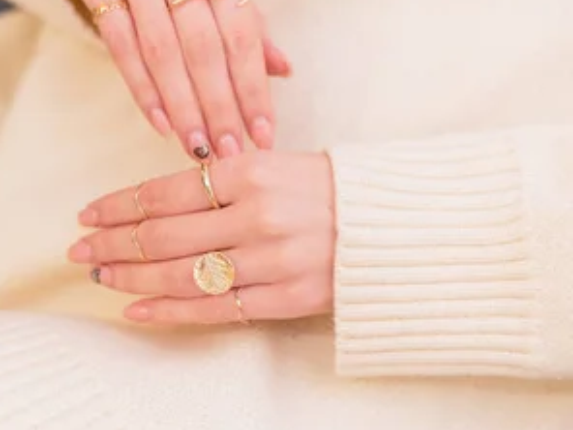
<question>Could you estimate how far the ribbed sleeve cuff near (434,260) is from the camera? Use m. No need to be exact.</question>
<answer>In camera coordinates, the ribbed sleeve cuff near (434,260) has a depth of 1.02 meters.</answer>
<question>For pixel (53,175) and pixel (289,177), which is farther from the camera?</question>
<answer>Comparing how far pixel (53,175) and pixel (289,177) are from the camera, the farther is pixel (53,175).</answer>
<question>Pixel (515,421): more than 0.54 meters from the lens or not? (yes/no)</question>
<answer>yes</answer>
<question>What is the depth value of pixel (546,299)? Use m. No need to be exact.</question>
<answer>The distance from the camera to pixel (546,299) is 1.01 meters.</answer>
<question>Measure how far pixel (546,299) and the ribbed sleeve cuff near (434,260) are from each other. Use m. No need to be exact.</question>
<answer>The vector from pixel (546,299) to the ribbed sleeve cuff near (434,260) has a length of 0.06 meters.</answer>
